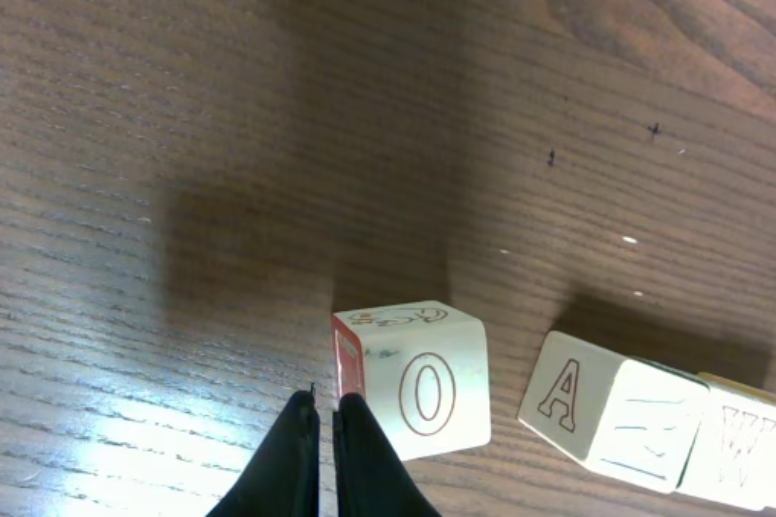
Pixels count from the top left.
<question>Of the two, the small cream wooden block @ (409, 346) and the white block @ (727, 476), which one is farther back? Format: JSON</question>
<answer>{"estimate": "white block"}</answer>
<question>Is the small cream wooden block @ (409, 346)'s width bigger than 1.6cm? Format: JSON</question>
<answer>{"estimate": true}</answer>
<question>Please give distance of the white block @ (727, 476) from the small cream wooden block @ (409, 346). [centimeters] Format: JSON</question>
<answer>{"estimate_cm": 10.1}</answer>
